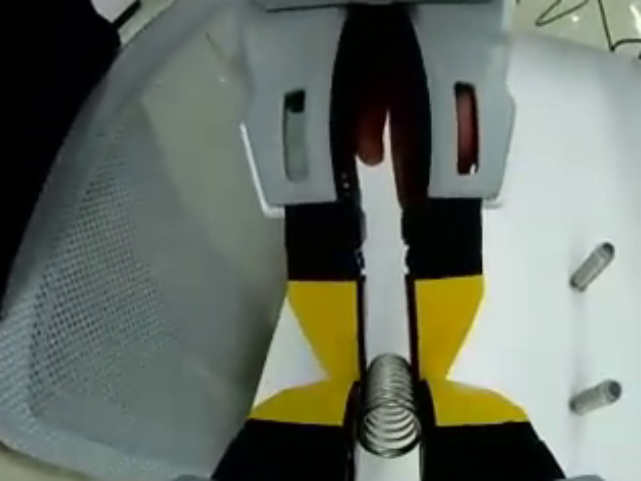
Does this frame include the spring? yep
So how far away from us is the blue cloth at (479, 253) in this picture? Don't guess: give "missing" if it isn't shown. missing
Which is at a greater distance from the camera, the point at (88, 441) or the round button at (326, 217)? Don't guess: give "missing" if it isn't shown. missing
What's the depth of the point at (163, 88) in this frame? around 293mm
